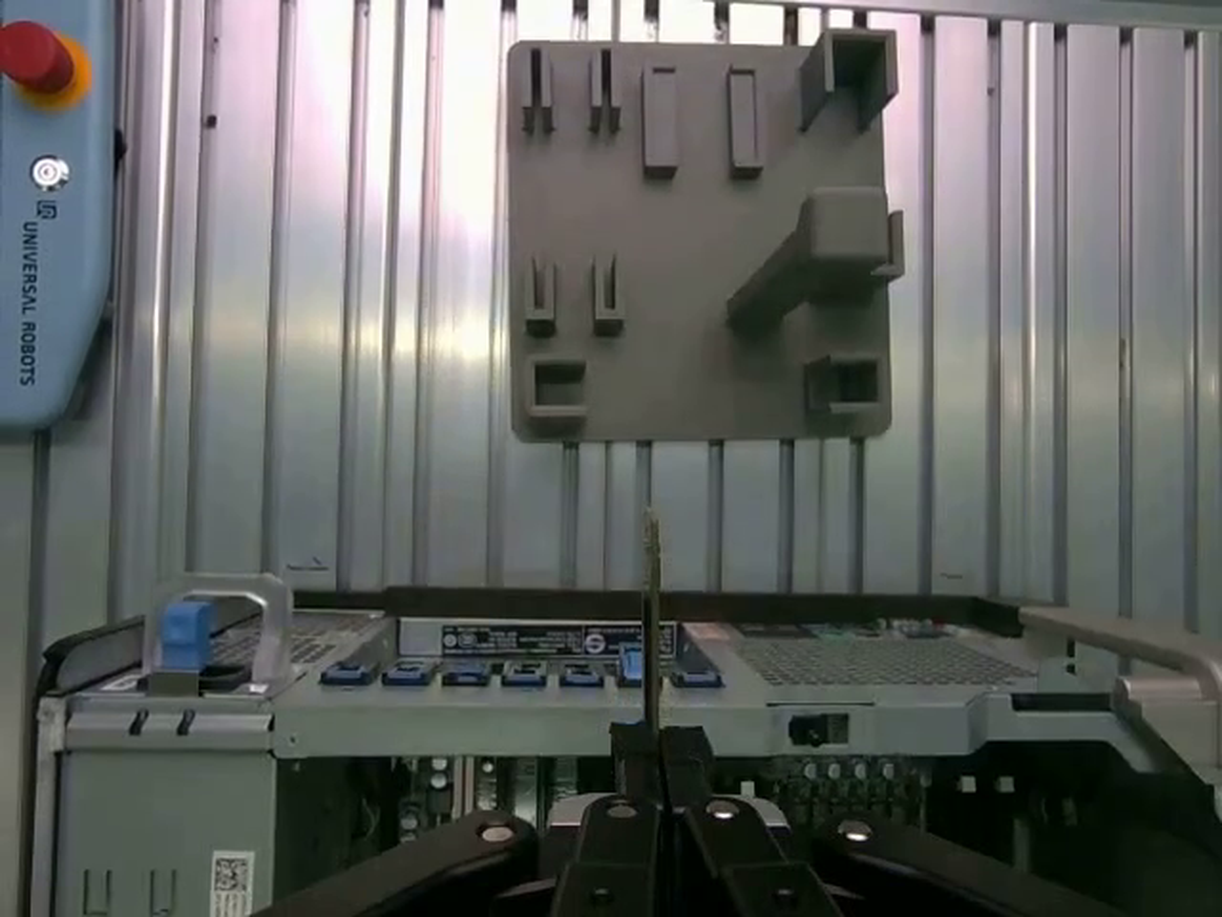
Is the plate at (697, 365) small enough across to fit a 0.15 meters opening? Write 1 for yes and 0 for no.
0

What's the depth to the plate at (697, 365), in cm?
40.9 centimeters

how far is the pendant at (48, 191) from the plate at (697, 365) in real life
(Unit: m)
0.333 meters

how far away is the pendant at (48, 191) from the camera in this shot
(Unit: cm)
36.3 centimeters

